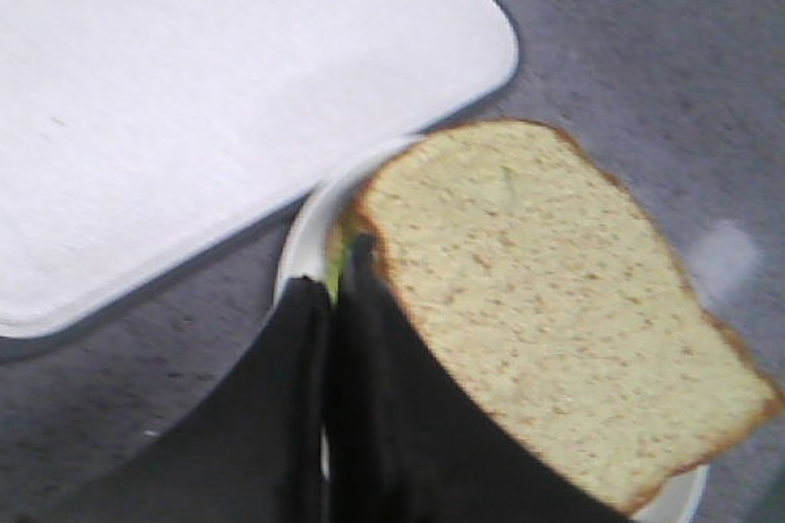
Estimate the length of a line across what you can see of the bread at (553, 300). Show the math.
Physical size ≈ 14.0 cm
Edges: (428, 138), (683, 470)
Size in the image = √((683 - 428)² + (470 - 138)²) = 419 px
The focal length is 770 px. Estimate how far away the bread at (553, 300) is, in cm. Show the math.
Depth = focal length × physical size / size in the image = 770 × 14.0 / 419 = 25.7 cm
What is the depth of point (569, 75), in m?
0.424
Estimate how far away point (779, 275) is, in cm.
39.6
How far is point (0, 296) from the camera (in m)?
0.275
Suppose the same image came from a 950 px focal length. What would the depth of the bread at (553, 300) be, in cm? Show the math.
Depth = focal length × physical size / size in the image = 950 × 14.0 / 419 = 31.7 cm
